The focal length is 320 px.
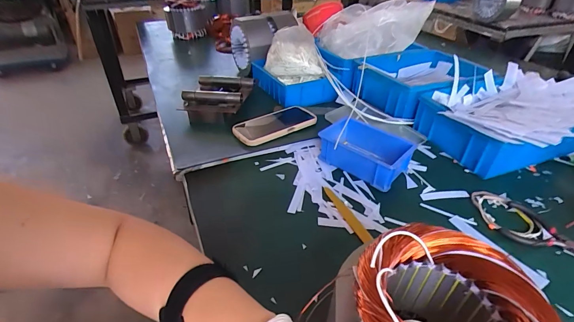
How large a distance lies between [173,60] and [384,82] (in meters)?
0.753

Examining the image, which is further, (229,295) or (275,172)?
(275,172)

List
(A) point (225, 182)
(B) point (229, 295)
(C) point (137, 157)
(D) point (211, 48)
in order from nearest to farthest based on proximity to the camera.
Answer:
(B) point (229, 295), (A) point (225, 182), (D) point (211, 48), (C) point (137, 157)

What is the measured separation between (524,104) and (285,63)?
1.636 ft

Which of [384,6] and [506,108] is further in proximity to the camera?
[384,6]

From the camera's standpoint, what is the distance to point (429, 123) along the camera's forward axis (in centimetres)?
63.4

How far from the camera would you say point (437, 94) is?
64.2 cm

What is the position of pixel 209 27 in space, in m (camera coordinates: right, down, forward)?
(-0.329, -0.570, 1.350)

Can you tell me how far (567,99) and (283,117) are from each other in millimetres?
550

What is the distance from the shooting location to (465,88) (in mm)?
666

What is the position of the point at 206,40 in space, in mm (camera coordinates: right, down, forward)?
(-323, -481, 1267)

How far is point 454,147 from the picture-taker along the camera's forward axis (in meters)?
0.593

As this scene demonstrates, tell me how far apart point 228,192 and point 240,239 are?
95 millimetres

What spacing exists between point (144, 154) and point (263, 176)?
1.712m

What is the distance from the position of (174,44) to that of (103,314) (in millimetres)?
1029

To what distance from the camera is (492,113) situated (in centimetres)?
59.7

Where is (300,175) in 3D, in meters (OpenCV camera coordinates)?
(0.023, 0.025, 0.545)

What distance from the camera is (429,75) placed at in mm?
879

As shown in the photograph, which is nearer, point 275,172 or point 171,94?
point 275,172

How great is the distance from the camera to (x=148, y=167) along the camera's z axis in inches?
81.67

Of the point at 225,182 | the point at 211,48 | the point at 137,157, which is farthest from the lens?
the point at 137,157

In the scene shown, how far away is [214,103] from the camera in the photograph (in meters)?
0.689

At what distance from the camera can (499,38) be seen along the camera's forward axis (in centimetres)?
122.5
